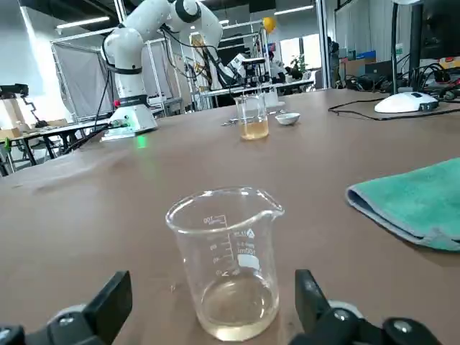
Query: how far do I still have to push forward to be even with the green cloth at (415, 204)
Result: 0.084 meters.
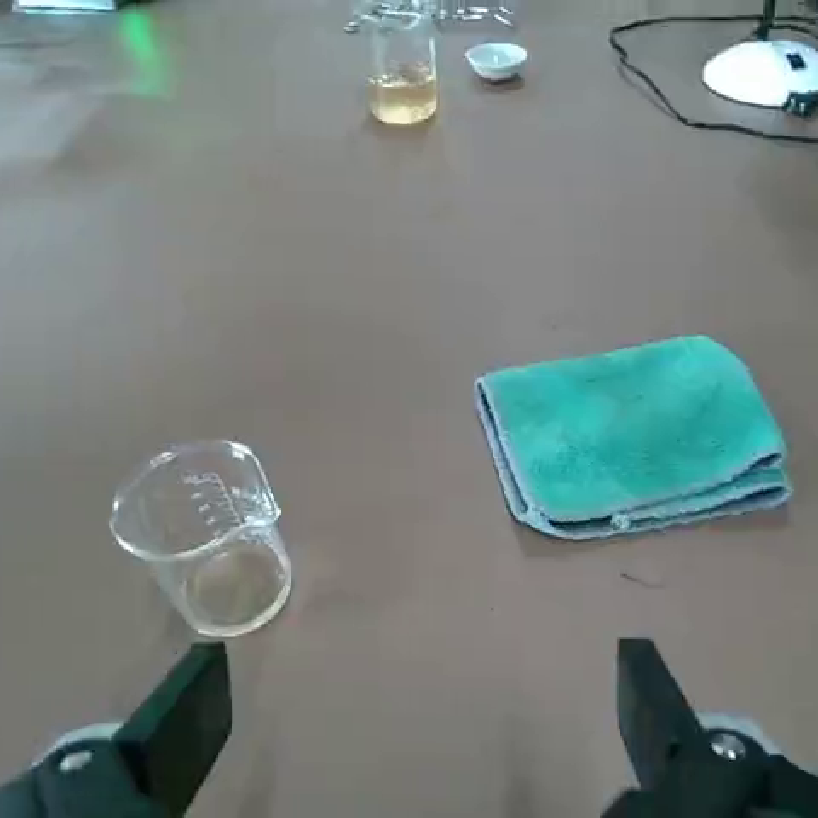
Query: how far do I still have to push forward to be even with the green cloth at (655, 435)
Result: 0.197 meters.
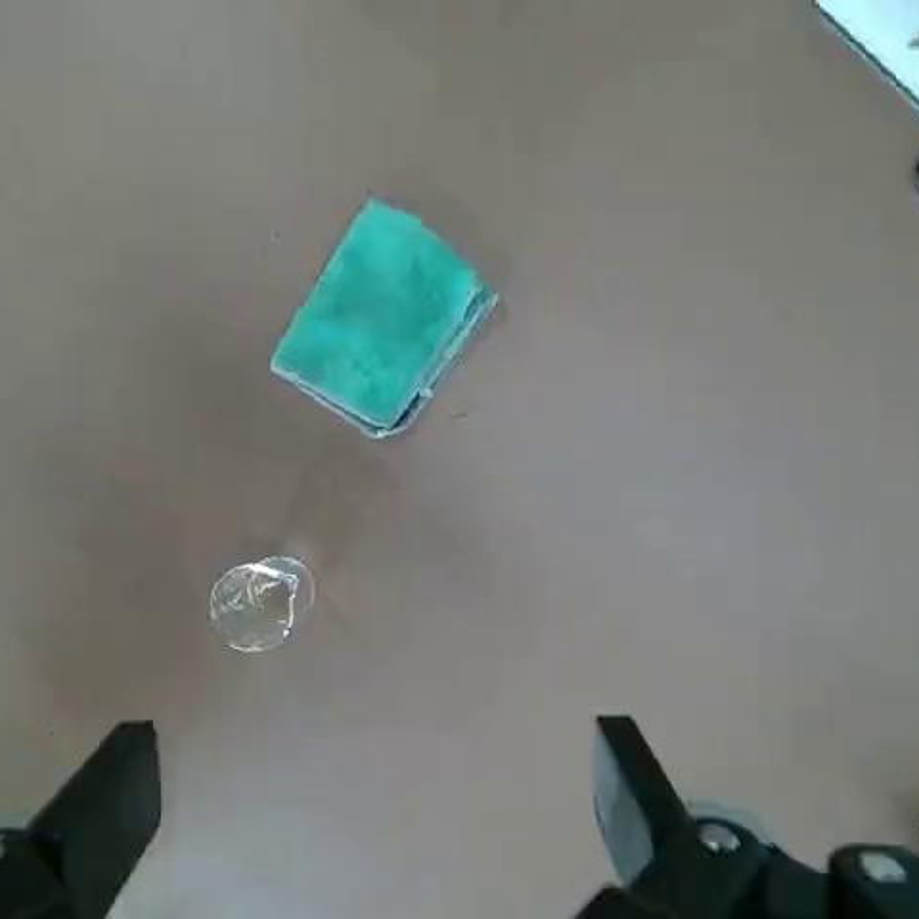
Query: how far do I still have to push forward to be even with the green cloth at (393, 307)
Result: 0.401 meters.
